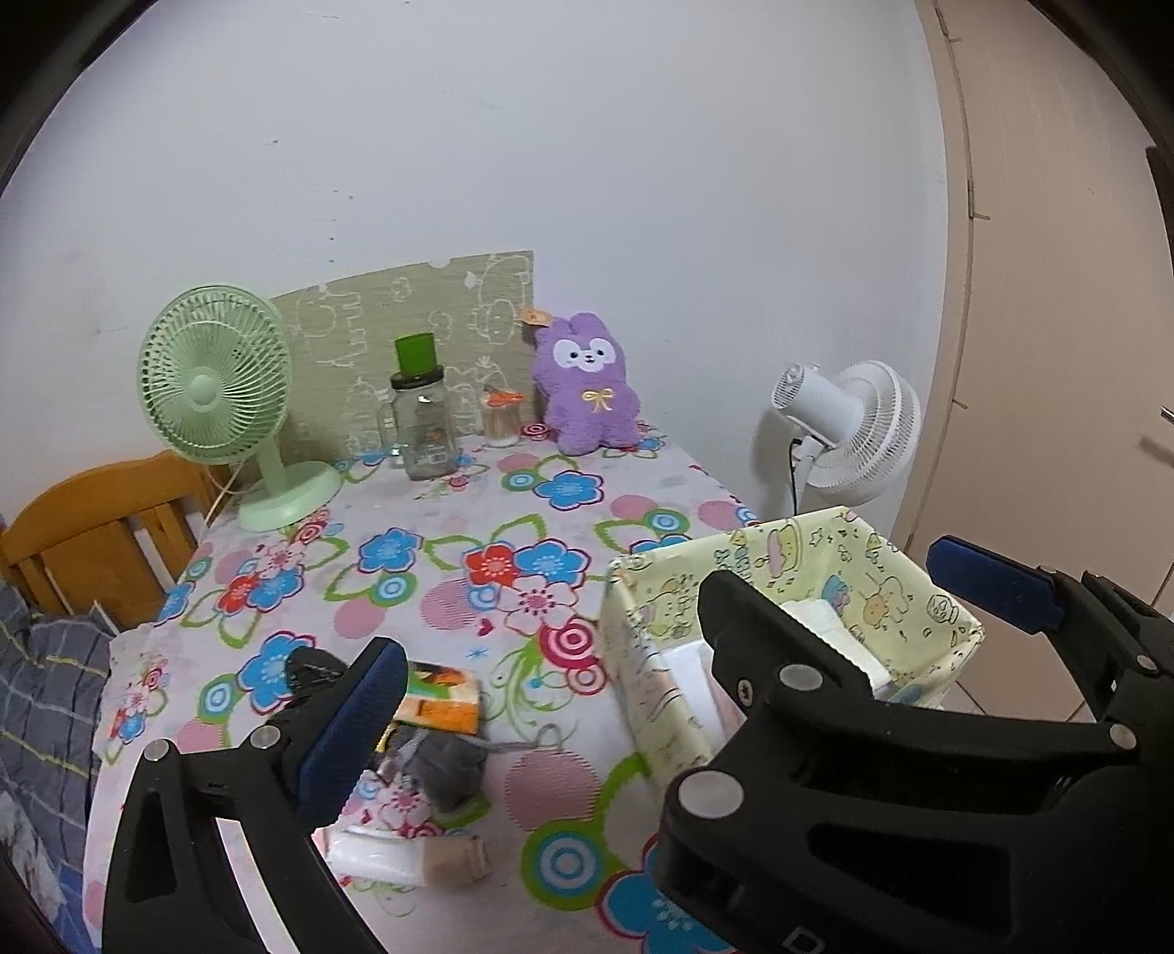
**From the camera's view, compared with the green desk fan, is the purple plush rabbit right or left?**
right

**does moving the green desk fan to the purple plush rabbit mean bringing it closer to the camera or farther from the camera?**
farther

**I need to know whether the purple plush rabbit is narrow enough for fingers that open to 7.7 centimeters. Is it? Reply YES or NO.**
NO

